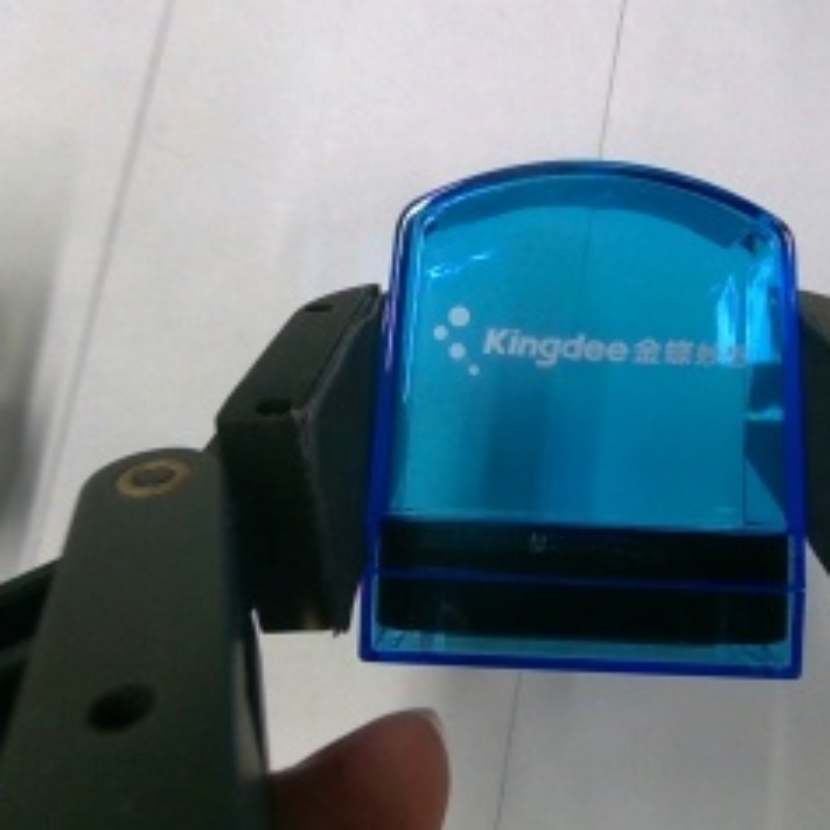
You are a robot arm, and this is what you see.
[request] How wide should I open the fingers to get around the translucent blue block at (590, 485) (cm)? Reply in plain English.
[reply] For the translucent blue block at (590, 485), the width is 4.7cm.
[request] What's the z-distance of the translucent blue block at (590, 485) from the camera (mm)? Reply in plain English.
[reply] The translucent blue block at (590, 485) sits 83mm from the camera.
